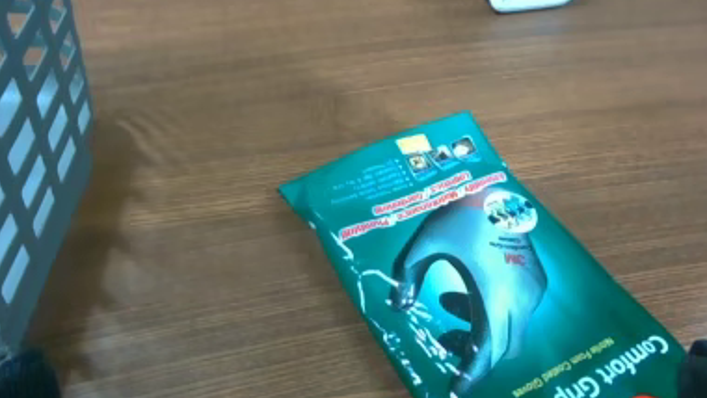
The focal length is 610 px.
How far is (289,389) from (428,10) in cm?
35.0

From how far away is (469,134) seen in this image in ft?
1.286

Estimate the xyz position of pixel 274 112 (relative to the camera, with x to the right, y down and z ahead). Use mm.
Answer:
(-55, -61, 425)

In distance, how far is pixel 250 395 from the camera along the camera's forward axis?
294 millimetres

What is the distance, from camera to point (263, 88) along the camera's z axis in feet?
1.449

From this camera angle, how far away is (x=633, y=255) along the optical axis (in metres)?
0.352

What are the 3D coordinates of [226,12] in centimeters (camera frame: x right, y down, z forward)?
(-10.8, -15.9, 50.6)

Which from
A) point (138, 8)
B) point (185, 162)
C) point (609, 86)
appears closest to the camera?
point (185, 162)

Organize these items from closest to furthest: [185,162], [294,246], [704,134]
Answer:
1. [294,246]
2. [185,162]
3. [704,134]

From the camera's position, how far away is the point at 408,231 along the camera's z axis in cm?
33.6

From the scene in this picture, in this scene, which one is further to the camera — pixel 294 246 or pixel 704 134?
pixel 704 134

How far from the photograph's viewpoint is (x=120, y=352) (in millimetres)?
306

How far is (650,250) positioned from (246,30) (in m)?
0.340

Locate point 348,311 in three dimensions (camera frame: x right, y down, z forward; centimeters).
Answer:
(-0.2, 5.9, 32.5)

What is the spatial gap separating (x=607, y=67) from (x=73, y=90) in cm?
38.5

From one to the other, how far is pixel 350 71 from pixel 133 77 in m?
0.162

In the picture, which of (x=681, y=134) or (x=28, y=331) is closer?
(x=28, y=331)

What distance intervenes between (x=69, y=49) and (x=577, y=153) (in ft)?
1.048

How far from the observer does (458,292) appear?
0.310m

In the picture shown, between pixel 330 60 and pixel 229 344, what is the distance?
24.3 centimetres

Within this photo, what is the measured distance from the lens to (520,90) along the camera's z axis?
0.448 metres

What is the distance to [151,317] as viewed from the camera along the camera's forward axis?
12.59 inches

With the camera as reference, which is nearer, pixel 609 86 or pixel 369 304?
pixel 369 304
